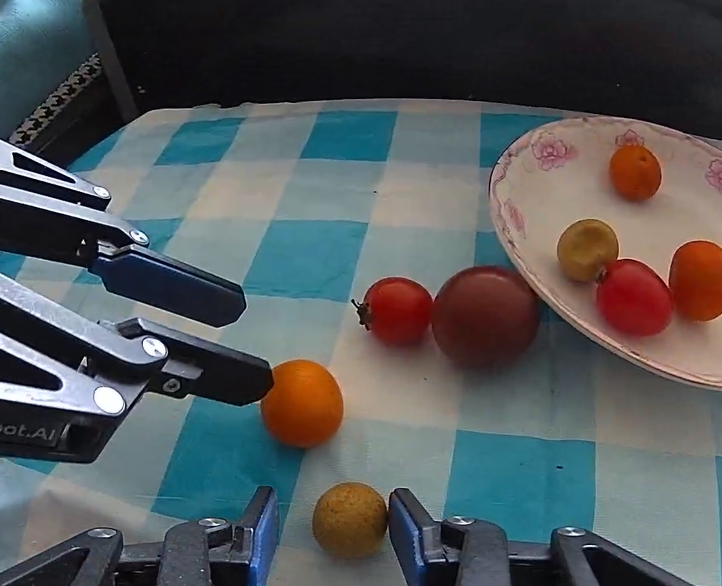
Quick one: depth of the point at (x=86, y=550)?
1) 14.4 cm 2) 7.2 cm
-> 2
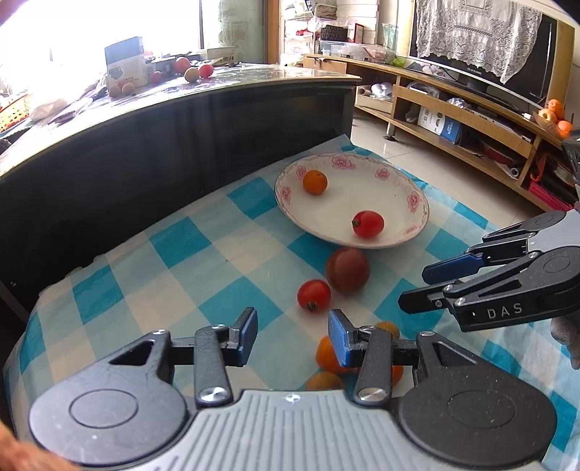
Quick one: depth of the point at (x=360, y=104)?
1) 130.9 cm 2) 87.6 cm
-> 1
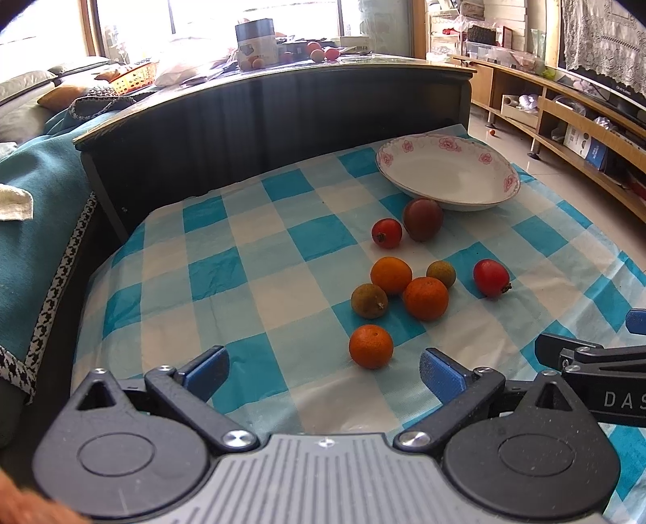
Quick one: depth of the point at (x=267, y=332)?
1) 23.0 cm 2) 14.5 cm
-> 1
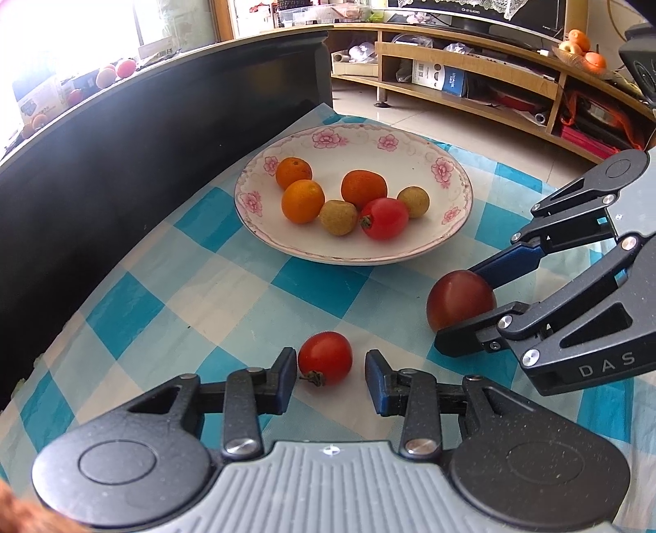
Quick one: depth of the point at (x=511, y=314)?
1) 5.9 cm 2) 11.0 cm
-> 2
